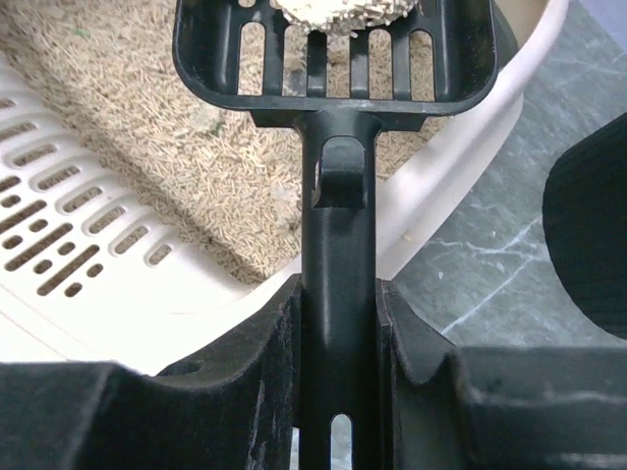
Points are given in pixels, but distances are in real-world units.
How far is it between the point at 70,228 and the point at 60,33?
0.139 meters

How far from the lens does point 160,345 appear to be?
167mm

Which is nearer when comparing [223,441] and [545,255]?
[223,441]

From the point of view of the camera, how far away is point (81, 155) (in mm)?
194

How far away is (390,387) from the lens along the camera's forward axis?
83mm

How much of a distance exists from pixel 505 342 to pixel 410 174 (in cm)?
18.0

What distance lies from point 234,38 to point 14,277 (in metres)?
0.113

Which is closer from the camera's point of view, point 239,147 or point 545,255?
point 239,147

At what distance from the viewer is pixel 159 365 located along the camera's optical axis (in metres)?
0.165

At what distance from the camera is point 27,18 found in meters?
0.253

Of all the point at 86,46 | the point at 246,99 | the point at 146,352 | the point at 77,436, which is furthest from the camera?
the point at 86,46

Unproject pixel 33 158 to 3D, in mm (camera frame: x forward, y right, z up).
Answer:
(186, -109, 30)

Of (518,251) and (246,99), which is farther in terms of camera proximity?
(518,251)

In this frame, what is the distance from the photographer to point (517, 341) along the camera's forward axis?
1.016 ft

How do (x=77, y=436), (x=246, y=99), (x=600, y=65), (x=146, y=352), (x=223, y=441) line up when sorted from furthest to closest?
(x=600, y=65), (x=146, y=352), (x=246, y=99), (x=223, y=441), (x=77, y=436)

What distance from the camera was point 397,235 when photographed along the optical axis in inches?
7.91

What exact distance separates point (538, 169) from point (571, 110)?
0.275 feet

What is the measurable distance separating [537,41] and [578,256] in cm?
16.8

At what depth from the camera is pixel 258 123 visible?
0.479 ft

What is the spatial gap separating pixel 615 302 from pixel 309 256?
284mm

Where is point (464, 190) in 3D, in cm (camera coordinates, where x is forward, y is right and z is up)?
(25.5, 9.0, 2.6)

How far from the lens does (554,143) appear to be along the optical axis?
372 millimetres

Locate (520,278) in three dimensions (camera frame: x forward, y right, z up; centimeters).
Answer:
(32.5, 16.0, -3.3)
